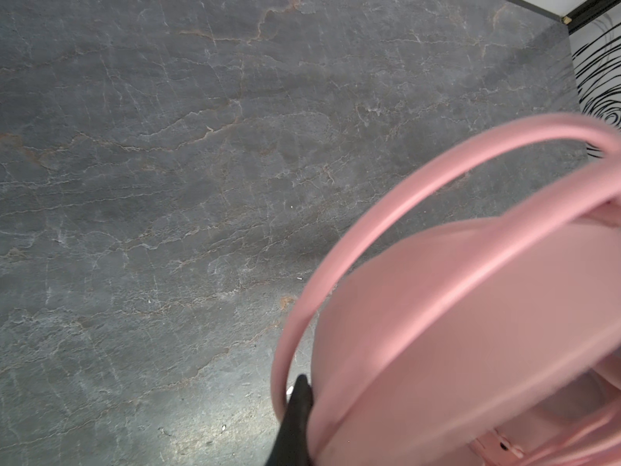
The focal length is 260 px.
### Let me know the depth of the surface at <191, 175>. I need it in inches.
9.9in.

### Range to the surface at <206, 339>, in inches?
9.5in.

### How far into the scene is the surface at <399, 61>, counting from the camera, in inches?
14.0in.

